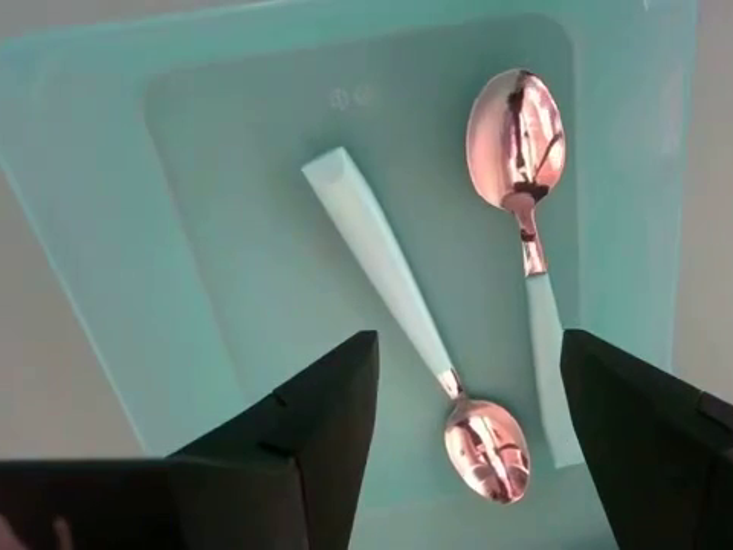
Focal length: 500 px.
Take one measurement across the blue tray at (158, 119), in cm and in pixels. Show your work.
Actual span ≈ 27.4 cm
Edge pixels: (57, 274), (675, 274)
Span in the image = 675 − 57 = 618 px
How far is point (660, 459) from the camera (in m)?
0.072
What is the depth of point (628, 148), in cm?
20.9
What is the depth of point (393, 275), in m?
0.218
